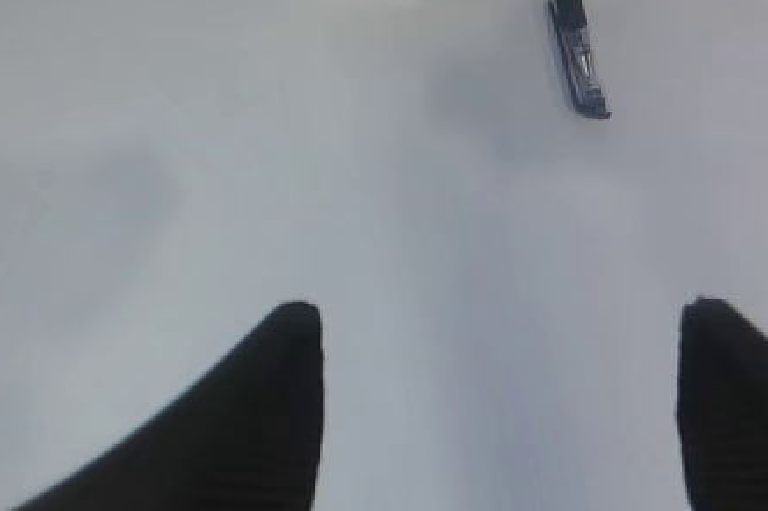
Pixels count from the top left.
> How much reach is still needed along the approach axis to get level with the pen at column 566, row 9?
23.9 cm.
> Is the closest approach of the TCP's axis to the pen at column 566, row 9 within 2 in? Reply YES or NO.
YES
